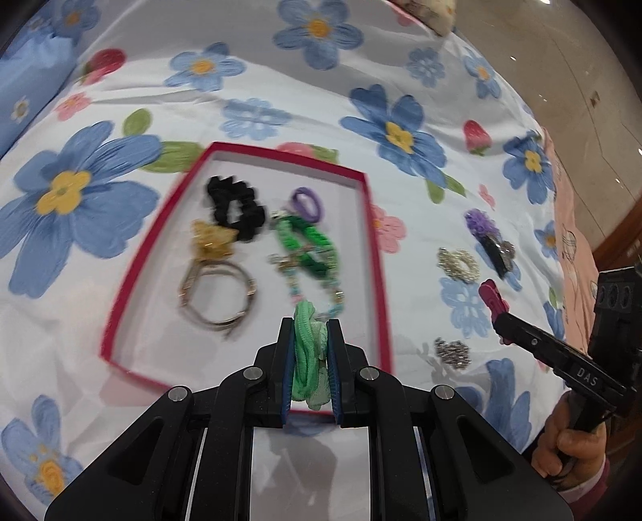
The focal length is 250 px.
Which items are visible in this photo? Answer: The photo shows a floral sheet, a white tray with a red rim, several hair ties and bracelets, hair accessories, black grippers and a person's hand.
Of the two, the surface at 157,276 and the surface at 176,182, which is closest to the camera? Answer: The surface at 157,276.
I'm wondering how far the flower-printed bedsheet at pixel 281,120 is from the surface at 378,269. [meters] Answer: 0.297m.
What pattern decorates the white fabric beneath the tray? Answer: Blue flowers with yellow centres
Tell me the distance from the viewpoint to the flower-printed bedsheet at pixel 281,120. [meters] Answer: 0.360m.
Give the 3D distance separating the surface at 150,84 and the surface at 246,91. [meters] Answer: 0.184m.
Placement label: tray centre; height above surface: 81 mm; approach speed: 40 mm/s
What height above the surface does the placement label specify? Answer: The placement label specifies a height of 81 mm above the surface.
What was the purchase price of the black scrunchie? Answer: The price of the black scrunchie cannot be determined from the photo.
